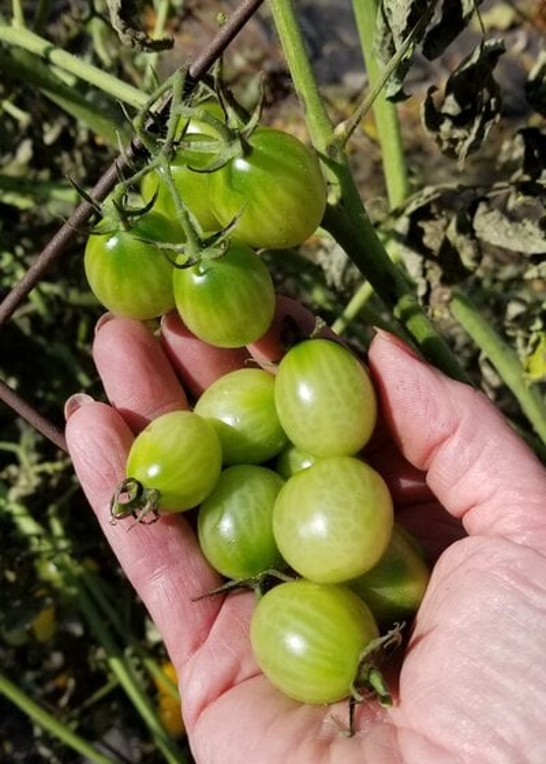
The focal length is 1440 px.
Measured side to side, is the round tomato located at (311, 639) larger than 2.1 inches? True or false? false
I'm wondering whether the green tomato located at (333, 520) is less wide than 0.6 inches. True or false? false
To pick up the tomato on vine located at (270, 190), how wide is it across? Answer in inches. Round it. 1
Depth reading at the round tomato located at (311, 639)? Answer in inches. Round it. 12
